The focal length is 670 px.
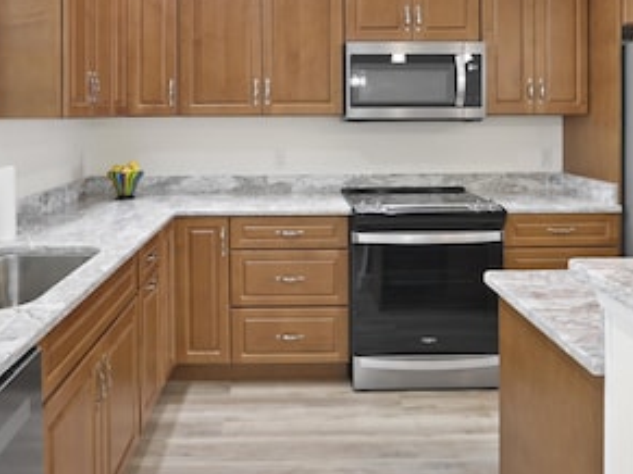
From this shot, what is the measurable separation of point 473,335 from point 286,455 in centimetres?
119

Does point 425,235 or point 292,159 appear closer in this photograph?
point 425,235

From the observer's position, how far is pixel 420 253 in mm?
3512

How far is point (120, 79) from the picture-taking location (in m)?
3.40

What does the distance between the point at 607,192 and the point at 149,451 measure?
257 centimetres

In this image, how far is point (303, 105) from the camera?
3.75m

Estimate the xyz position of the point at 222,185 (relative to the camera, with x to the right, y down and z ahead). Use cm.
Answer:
(-58, -33, 412)

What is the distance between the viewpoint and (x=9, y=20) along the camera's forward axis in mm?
2506

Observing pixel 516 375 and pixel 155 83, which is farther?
pixel 155 83

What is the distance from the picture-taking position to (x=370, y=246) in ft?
11.5

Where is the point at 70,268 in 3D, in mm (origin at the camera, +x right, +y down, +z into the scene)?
(-884, 102, 2432)

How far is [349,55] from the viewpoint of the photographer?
365cm

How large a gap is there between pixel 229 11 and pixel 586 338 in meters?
2.84

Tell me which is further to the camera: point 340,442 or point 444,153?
point 444,153

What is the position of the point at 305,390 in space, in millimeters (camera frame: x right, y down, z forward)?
(-63, 750, 3597)

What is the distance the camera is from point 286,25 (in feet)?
12.0

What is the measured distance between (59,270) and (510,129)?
9.30 ft

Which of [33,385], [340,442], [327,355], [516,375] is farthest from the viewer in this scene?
[327,355]

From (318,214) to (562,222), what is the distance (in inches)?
49.6

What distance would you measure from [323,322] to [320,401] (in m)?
0.38

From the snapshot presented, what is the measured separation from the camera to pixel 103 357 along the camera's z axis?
216 cm

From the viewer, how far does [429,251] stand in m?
3.52

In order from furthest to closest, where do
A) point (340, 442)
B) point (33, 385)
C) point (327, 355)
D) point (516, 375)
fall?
point (327, 355) > point (340, 442) > point (516, 375) > point (33, 385)
